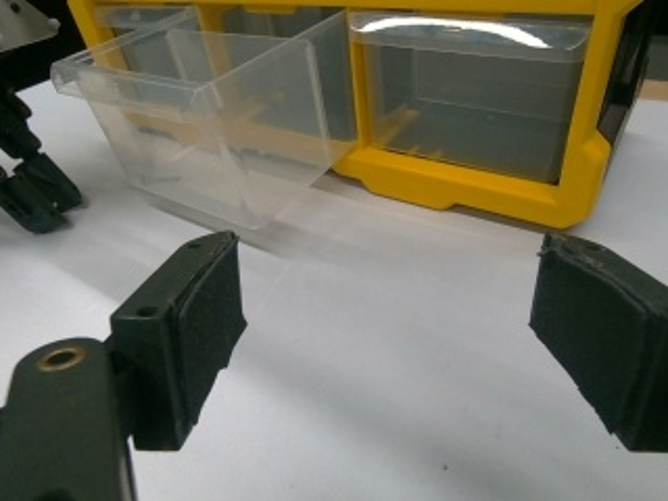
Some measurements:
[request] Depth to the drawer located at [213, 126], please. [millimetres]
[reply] Its depth is about 198mm.
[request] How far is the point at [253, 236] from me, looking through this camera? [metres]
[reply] Roughly 0.273m from the viewpoint.
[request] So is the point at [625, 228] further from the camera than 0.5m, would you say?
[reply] no
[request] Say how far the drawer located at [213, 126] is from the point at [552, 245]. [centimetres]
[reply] My estimate is 15.2cm.
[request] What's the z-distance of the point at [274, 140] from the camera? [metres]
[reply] Maybe 0.228m.
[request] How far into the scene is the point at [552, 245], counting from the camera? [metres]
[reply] About 0.095m.
